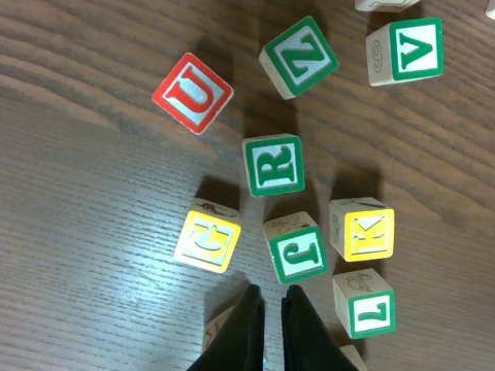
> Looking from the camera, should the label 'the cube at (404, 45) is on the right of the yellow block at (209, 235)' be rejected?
No
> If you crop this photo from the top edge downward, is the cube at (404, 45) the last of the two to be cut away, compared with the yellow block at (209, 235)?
No
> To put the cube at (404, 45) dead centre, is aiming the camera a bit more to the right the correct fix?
Yes
